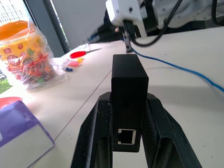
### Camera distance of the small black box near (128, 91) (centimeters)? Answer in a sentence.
The range from the camera to the small black box near (128, 91) is 7.5 cm.

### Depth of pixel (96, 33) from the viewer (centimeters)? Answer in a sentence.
From the viewpoint of this photo, pixel (96, 33) is 26.3 cm away.

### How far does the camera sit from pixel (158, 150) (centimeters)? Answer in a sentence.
Seen from the camera, pixel (158, 150) lies at a depth of 6.2 cm.

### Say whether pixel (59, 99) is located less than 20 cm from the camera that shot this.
No

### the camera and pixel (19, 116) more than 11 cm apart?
Yes

